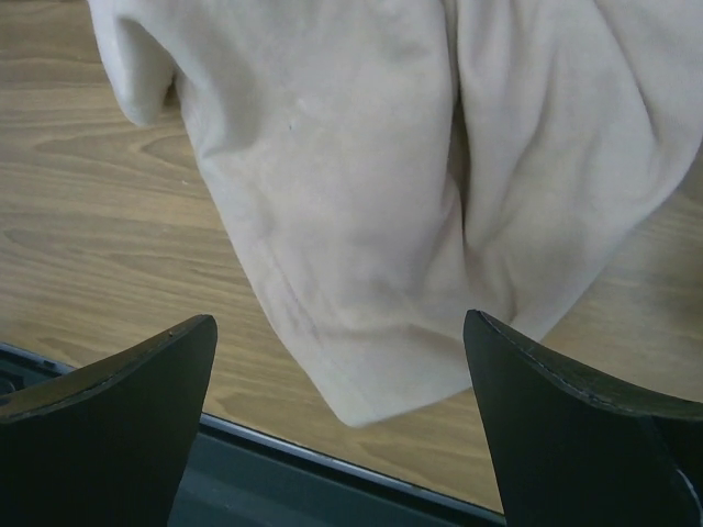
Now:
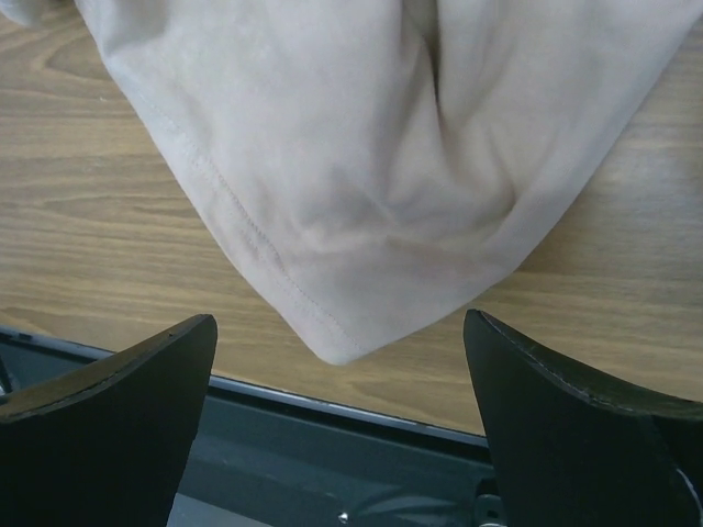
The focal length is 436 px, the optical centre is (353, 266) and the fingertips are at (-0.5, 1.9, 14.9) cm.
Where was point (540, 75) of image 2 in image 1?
[542, 226]
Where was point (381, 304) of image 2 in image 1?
[399, 378]
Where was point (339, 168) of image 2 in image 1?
[379, 270]
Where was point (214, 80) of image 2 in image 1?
[286, 187]
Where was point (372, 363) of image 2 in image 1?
[383, 428]
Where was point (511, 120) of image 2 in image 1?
[519, 255]
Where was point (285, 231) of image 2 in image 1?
[324, 309]
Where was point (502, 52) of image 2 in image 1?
[515, 207]
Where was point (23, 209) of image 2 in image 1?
[87, 256]
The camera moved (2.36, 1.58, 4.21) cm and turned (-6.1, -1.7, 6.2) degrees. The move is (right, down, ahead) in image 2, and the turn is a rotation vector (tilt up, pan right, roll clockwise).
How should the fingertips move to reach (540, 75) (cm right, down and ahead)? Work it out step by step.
Match in image 1: (542, 226)
Lens distortion: small
Corrected for the turn = (542, 226) rotated by (6.1, 1.7, -6.2) degrees = (553, 156)
Parallax in y = 156 - 75 = 81 px
Pixels from centre = 156 - 266 = -110 px
Depth = (focal length · move down - pixels from centre · move ahead) / parallax = (436 · 1.58 - (-110) · 4.21) / 81 = (688.88 - (-463.1)) / 81 = 1151.98 / 81 = 14.2 cm
Right of the camera = (x - centre x) · depth / focal length = (540 - 353) · 14.2 / 436 = 6.1 cm
Down from the camera = (y - centre y) · depth / focal length = (75 - 266) · 14.2 / 436 = -6.2 cm
From the fingertips = (right, down, depth) - fingertips = (6.1, -6.2, 14.2) - (-0.5, 1.9, 14.9) = (6.6, -8.1, -0.7) cm
Between the fingers? no
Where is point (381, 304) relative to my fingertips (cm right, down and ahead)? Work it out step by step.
Match in image 1: (399, 378)
Lens distortion: small
Corrected for the turn = (399, 378) rotated by (6.1, 1.7, -6.2) degrees = (420, 324)
Parallax in x = 420 - 381 = 39 px
Pixels from centre = 420 - 353 = 67 px
Depth = (focal length · move right - pixels from centre · move ahead) / parallax = (436 · 2.36 - 67 · 4.21) / 39 = (1028.96 - 282.07) / 39 = 746.89 / 39 = 19.2 cm
Right of the camera = (x - centre x) · depth / focal length = (381 - 353) · 19.2 / 436 = 1.2 cm
Down from the camera = (y - centre y) · depth / focal length = (304 - 266) · 19.2 / 436 = 1.7 cm
From the fingertips = (right, down, depth) - fingertips = (1.2, 1.7, 19.2) - (-0.5, 1.9, 14.9) = (1.7, -0.2, 4.3) cm
Between the fingers? no
